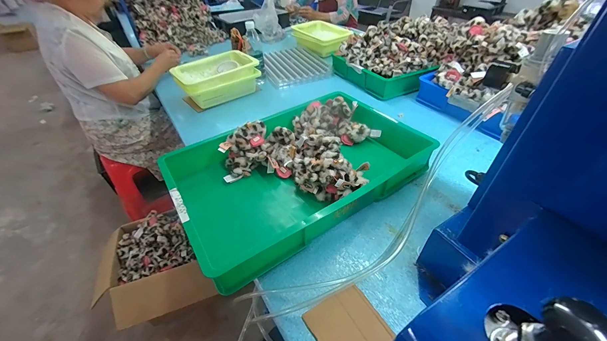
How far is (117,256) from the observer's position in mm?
1005

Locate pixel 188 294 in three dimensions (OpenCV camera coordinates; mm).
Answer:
(-408, 441, 911)

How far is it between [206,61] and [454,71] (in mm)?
881

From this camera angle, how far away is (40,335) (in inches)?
43.69

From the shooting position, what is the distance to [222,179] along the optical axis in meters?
0.64

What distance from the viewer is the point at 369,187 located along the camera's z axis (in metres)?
0.50

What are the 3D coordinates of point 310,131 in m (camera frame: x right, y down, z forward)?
(0.017, -0.096, 0.637)

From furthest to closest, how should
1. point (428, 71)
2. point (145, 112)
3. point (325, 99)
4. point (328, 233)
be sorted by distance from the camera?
point (145, 112), point (428, 71), point (325, 99), point (328, 233)

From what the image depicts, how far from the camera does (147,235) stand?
1031mm

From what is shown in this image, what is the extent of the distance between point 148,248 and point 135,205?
661mm

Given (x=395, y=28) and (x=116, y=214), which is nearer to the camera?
(x=395, y=28)

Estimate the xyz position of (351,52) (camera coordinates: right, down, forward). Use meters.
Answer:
(0.189, -0.469, 1.019)

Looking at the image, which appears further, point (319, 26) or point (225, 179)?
point (319, 26)

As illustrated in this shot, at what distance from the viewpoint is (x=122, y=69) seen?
1040 millimetres

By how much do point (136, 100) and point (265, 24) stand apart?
897mm

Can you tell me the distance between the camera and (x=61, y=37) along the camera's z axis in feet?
2.91

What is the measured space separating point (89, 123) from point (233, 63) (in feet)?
2.19

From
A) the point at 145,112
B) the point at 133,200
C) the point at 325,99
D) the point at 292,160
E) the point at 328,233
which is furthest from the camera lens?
the point at 133,200

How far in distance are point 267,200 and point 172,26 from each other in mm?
1387

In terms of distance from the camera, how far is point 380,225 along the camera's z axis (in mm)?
532

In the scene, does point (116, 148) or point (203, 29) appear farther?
point (203, 29)

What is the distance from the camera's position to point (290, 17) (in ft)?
6.14

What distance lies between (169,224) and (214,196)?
0.57 meters
